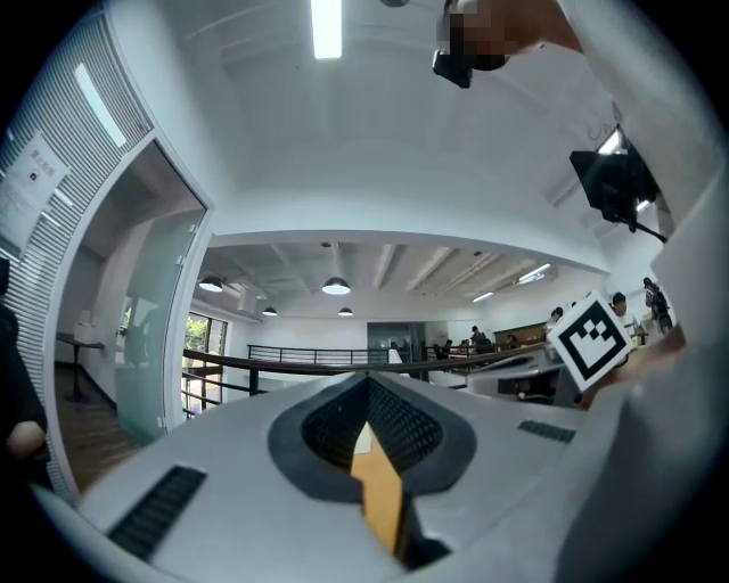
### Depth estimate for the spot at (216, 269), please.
149.6 inches or so.

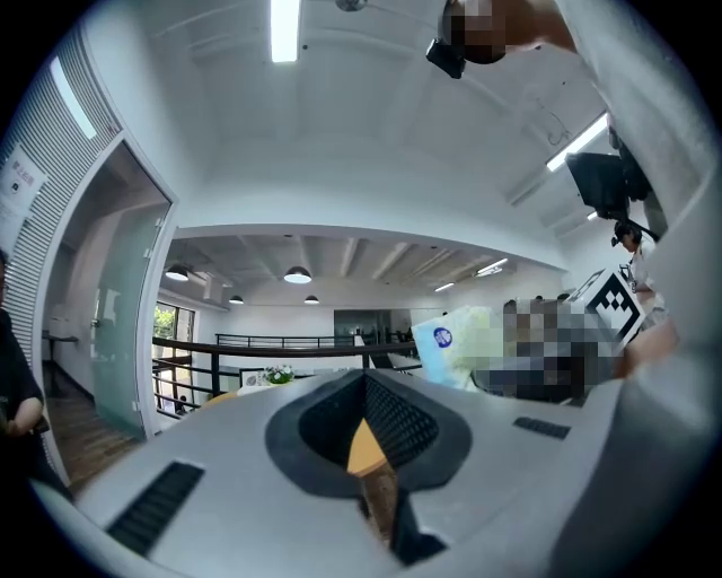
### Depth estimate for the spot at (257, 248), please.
156.8 inches or so.

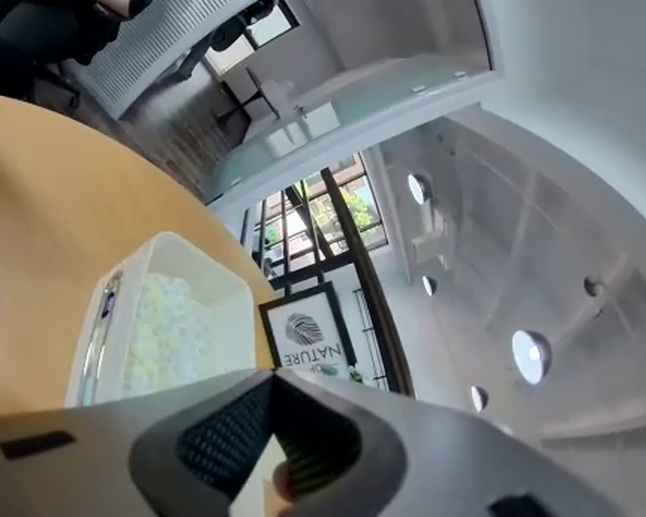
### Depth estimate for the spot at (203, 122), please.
77.3 inches or so.

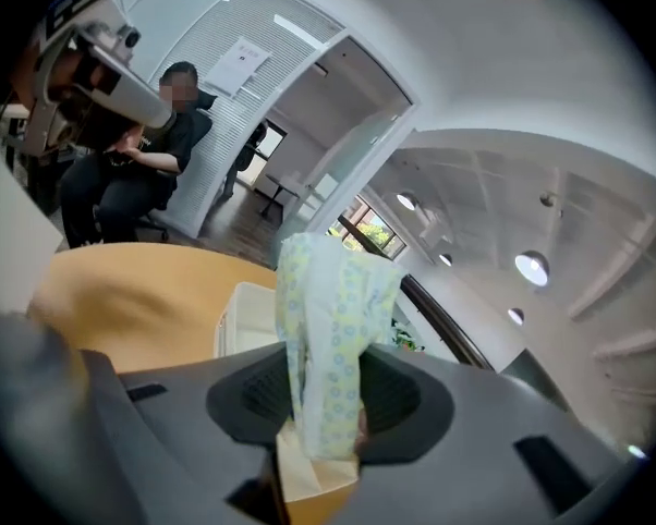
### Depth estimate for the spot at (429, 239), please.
140.7 inches or so.

